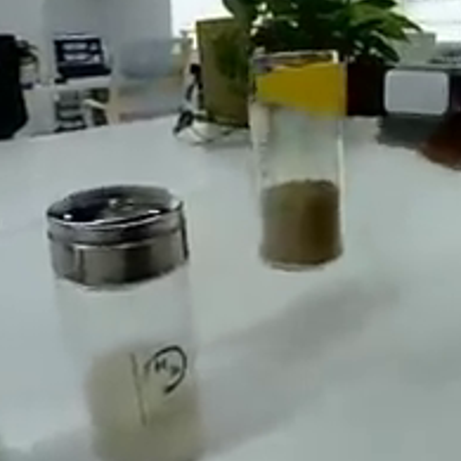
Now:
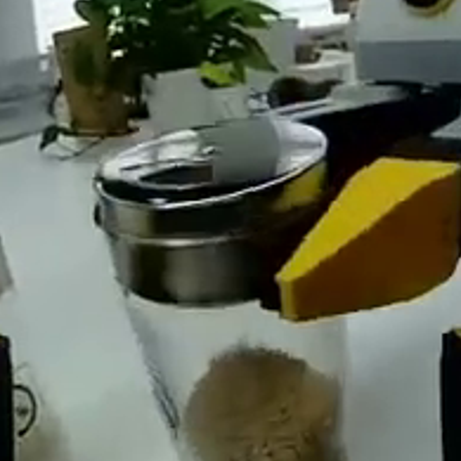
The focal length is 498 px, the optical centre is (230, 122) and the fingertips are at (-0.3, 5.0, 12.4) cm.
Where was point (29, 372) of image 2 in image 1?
[184, 335]
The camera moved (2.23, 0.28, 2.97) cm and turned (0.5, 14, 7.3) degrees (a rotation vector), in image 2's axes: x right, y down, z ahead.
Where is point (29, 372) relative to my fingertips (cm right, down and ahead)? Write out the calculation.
Match in image 1: (184, 335)
Lens distortion: too large to triangulate
Estimated depth ≈ 15.1 cm
Right of the camera ≈ -7.2 cm
Down from the camera ≈ 8.9 cm
From the fingertips = (right, down, depth) − fingertips = (-7.2, 8.9, 15.1) − (-0.3, 5.0, 12.4) = (-6.9, 3.9, 2.7) cm
Is that point where the fingertips would close? no
